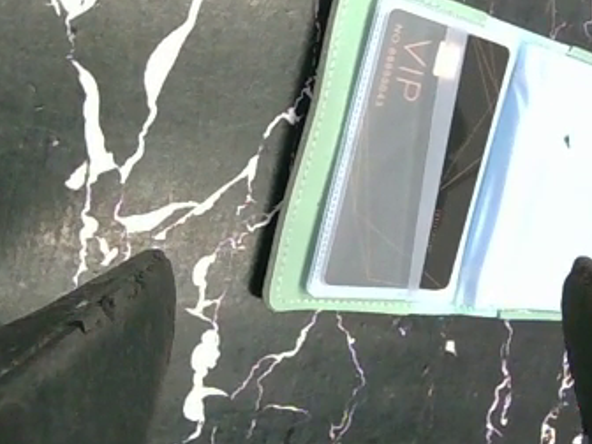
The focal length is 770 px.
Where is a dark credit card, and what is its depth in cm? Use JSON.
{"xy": [487, 57], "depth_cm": 25.0}
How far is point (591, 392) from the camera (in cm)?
12.9
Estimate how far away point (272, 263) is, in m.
0.224
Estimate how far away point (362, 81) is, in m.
0.224
